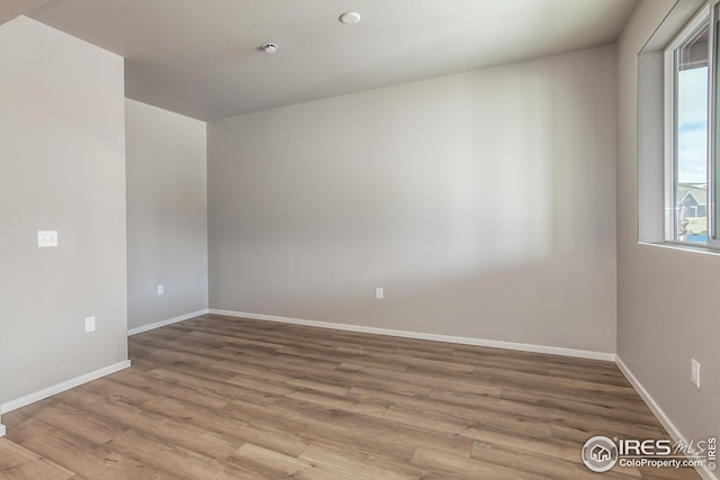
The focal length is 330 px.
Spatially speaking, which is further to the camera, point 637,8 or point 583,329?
point 583,329

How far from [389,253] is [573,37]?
2374 mm

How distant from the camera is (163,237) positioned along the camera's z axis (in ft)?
13.3

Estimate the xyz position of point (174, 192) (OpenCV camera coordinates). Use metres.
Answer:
(-2.32, -0.59, 4.19)

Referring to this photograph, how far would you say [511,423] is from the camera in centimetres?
193

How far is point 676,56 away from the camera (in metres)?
2.02

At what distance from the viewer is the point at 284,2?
213cm

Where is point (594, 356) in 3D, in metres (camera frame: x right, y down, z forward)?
(1.99, 0.99, 2.84)

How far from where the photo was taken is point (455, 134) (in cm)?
324

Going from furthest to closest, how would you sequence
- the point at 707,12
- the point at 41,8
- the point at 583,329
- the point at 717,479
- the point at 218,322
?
the point at 218,322
the point at 583,329
the point at 41,8
the point at 707,12
the point at 717,479

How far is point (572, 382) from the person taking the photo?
2.41 meters

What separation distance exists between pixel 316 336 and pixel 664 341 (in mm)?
2813

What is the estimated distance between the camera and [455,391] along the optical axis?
7.62ft

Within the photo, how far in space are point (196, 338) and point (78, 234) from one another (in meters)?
1.54

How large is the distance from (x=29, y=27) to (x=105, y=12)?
0.55 metres

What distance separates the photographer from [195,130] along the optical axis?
444 cm

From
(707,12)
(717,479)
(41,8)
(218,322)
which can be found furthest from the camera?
(218,322)

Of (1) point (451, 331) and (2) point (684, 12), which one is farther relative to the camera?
(1) point (451, 331)

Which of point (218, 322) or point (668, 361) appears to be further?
point (218, 322)

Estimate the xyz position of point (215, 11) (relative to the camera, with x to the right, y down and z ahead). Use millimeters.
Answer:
(-951, -1502, 2199)

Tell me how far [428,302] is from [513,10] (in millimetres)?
2493

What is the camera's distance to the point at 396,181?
351 cm

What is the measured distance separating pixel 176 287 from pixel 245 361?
6.28 feet
